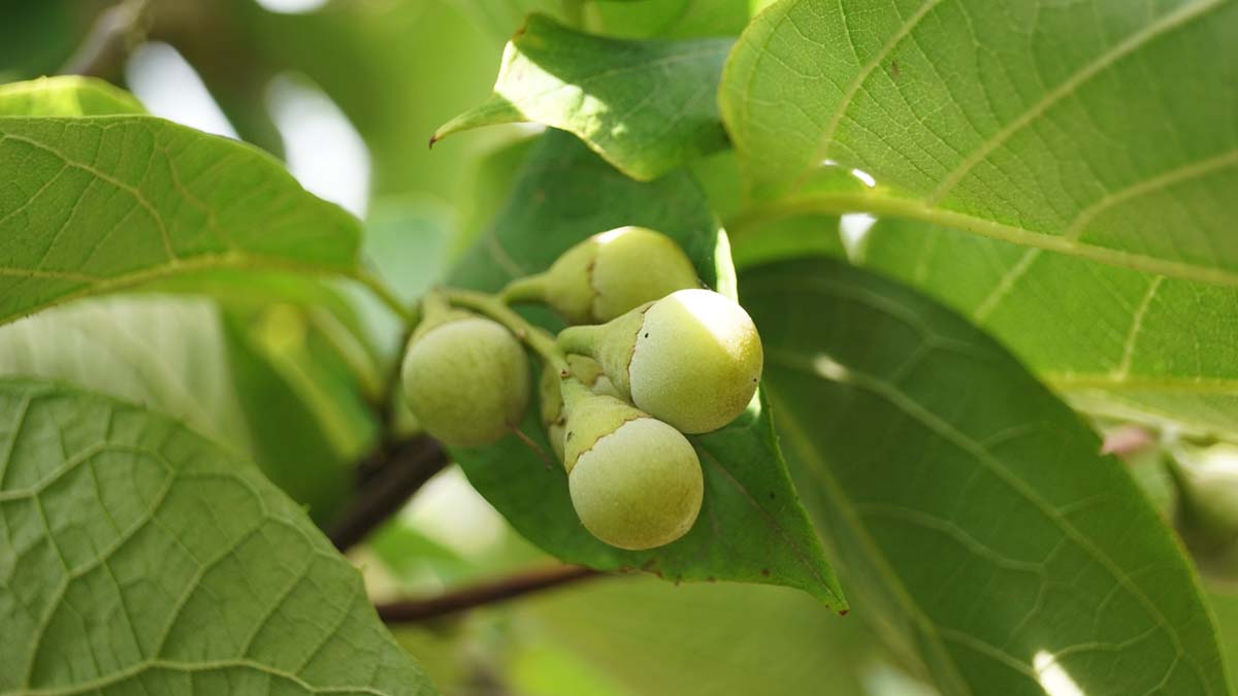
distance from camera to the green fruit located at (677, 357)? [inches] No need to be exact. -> 6 inches.
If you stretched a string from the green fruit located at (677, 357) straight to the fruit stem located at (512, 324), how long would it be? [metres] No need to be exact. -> 0.03 metres.
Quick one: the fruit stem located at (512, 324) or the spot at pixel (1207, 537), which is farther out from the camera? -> The spot at pixel (1207, 537).
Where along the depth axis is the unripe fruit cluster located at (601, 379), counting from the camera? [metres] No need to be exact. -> 0.17 metres.
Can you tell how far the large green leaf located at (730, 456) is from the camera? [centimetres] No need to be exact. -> 17 centimetres.
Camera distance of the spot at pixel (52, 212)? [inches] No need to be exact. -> 7 inches.
